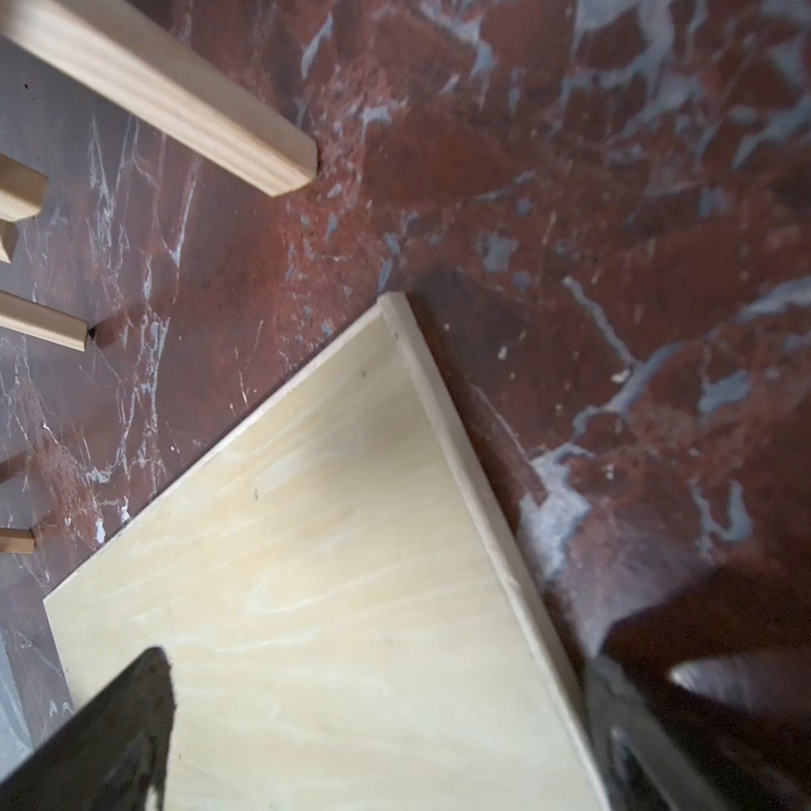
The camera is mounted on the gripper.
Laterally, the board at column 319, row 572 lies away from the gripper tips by 1.8 centimeters left.
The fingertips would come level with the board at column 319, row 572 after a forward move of 4.1 centimeters.
